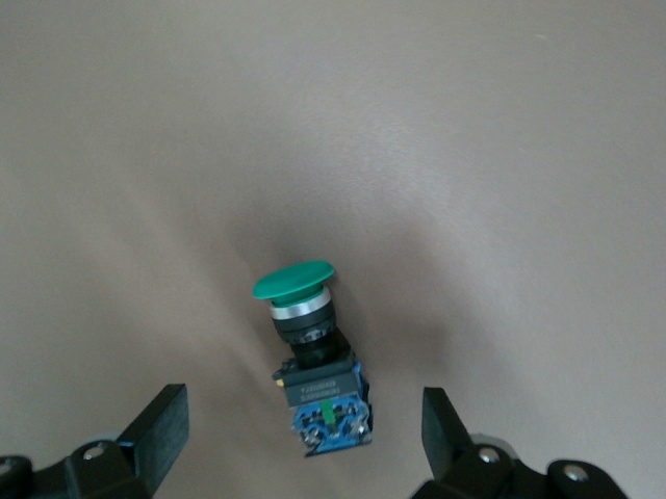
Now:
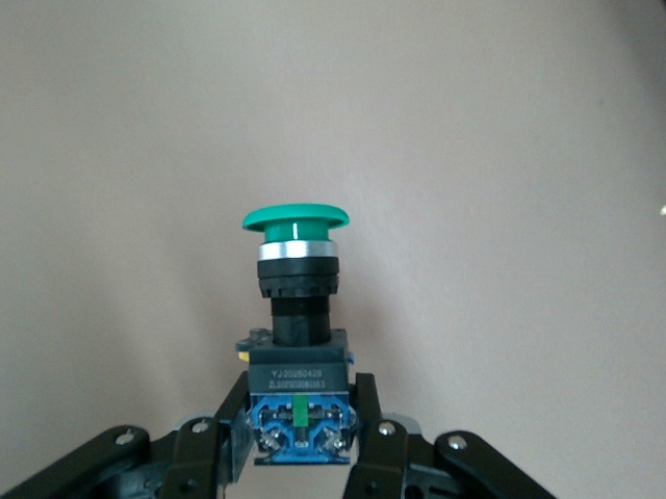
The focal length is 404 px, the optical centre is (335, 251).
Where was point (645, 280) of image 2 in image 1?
out of view
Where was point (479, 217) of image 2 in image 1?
[552, 44]
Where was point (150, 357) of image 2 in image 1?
[166, 300]
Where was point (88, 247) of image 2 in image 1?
[70, 184]
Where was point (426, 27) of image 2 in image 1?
out of view
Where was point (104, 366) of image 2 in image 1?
[117, 320]
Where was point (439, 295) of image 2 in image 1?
[512, 160]
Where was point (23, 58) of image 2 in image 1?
out of view
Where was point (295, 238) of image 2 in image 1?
moved
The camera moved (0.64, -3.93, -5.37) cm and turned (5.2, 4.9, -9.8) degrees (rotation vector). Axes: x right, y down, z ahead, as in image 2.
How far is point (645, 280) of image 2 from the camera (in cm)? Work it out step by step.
Match in image 1: out of view, so can't triangulate
Depth ≈ 24.8 cm
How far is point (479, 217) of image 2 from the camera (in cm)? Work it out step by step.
Match in image 1: (552, 44)
Lens distortion: small
Corrected for the turn = (552, 44) rotated by (-5.2, -4.9, 9.8) degrees = (529, 129)
Shift in y = 129 - 217 = -88 px
Pixels from centre = 129 - 251 = -122 px
Depth = (focal length × move down - pixels from centre × move ahead) / shift = (404 × (-3.93) - (-122) × (-5.37)) / (-88) = (-1587.72 - 655.14) / (-88) = -2242.86 / (-88) = 25.5 cm
